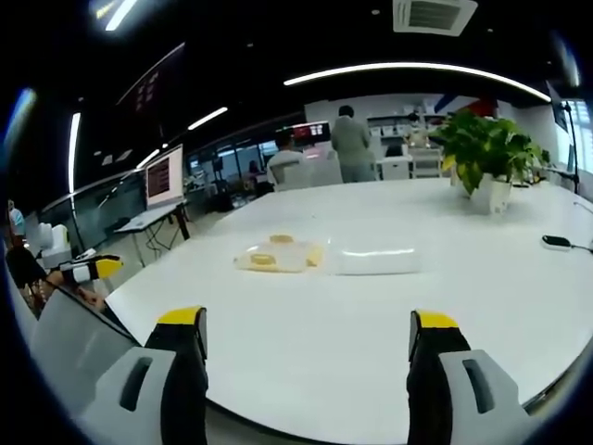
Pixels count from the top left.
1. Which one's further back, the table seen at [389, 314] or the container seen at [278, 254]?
The container.
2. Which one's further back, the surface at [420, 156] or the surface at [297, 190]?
The surface at [420, 156].
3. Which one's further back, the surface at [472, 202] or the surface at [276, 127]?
The surface at [276, 127].
